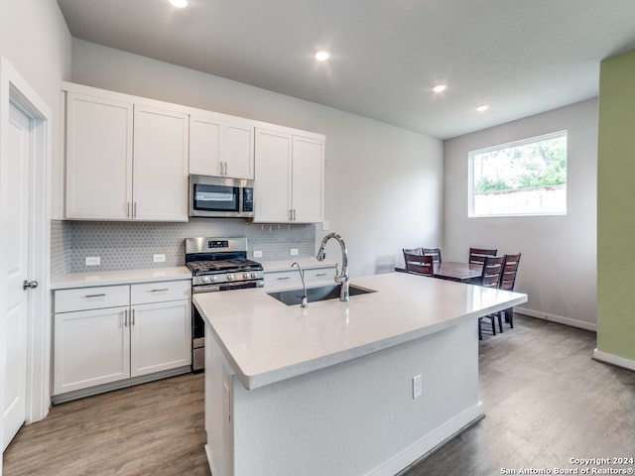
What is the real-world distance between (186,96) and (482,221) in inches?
186

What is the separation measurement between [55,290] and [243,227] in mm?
1735

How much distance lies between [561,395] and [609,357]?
1.08 metres

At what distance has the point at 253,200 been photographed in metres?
3.13

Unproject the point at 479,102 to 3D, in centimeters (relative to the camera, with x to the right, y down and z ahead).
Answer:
(214, -179, 388)

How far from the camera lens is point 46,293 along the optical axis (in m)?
2.02

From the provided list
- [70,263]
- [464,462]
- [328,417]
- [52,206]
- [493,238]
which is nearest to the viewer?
[328,417]

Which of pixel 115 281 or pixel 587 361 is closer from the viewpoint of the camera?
pixel 115 281

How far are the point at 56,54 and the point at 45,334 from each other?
2045 mm

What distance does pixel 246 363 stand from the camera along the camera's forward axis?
0.94 meters

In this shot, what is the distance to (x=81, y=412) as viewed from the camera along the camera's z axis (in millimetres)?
2090

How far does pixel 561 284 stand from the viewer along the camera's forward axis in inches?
159

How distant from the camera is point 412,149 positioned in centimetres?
510

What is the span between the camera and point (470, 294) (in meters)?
1.88

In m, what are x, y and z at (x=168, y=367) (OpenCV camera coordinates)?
(-1.28, 1.11, 2.52)

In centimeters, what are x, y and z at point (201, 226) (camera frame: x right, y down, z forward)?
(-124, -12, 316)

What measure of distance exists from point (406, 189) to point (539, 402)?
3.50 meters

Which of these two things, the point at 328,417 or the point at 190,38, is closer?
the point at 328,417

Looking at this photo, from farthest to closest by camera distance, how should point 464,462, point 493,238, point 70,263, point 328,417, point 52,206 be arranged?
point 493,238
point 70,263
point 52,206
point 464,462
point 328,417

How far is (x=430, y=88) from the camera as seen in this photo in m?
3.53

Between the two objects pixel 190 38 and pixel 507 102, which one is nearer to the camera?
pixel 190 38

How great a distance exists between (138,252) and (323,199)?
214 centimetres

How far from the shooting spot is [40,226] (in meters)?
1.97
